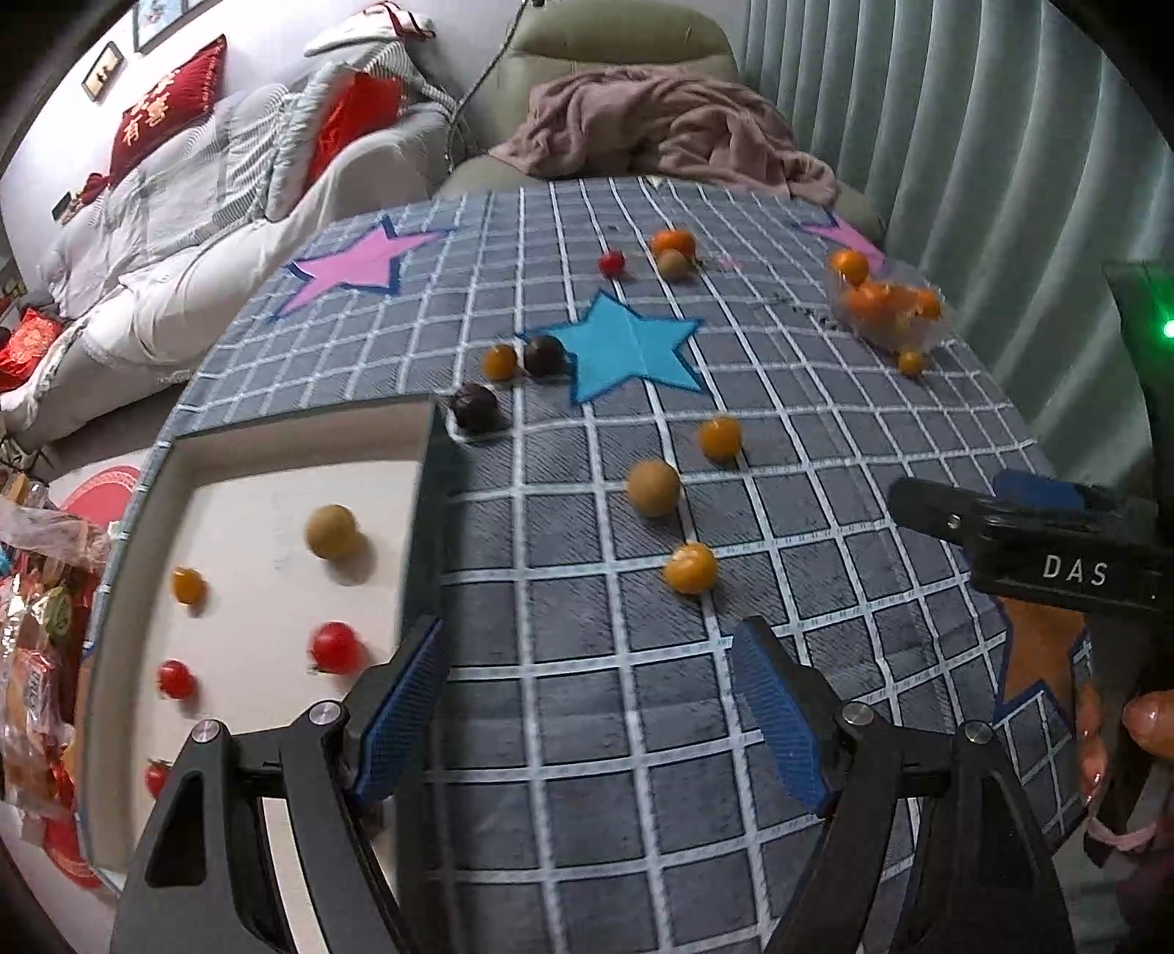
1. How wide is the yellow-orange tomato at (x=688, y=566), for grasping purposes?
Options: 23 millimeters | 7 millimeters | 12 millimeters
23 millimeters
2. Checking: how far is the yellow-orange tomato at (x=688, y=566) from my camera right now?
Options: 179 millimeters | 323 millimeters
179 millimeters
